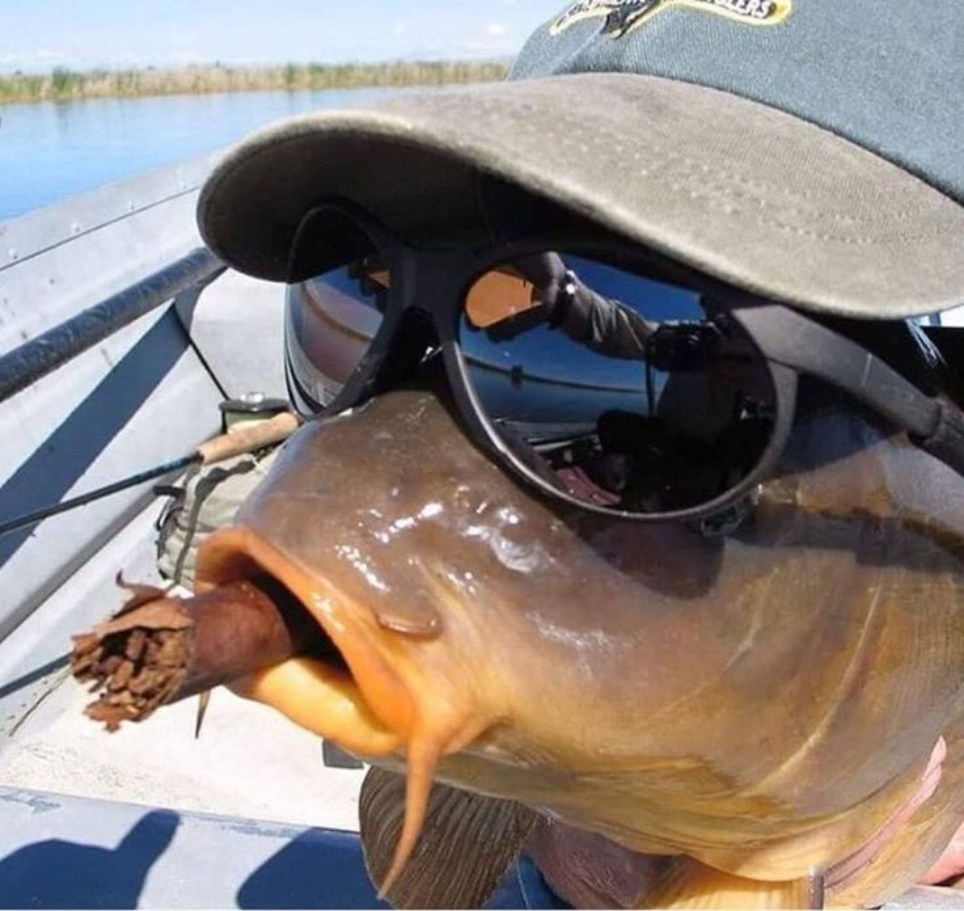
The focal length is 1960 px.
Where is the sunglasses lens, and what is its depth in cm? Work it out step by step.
Position in the image: (614, 383)
Edges: (465, 307), (759, 459)
Span in the image = √((759 − 465)² + (459 − 307)²) = 331 px
Actual span ≈ 6.3 cm
Depth = focal length × actual span / span in the image = 1960 × 6.3 / 331 = 37.3 cm
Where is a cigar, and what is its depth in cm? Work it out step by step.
Position in the image: (186, 644)
Edges: (76, 678), (307, 612)
Span in the image = √((307 − 76)² + (678 − 612)²) = 240 px
Actual span ≈ 3.9 cm
Depth = focal length × actual span / span in the image = 1960 × 3.9 / 240 = 31.9 cm
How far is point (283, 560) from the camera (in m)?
0.343
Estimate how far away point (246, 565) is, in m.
0.348
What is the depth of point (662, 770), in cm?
38.7
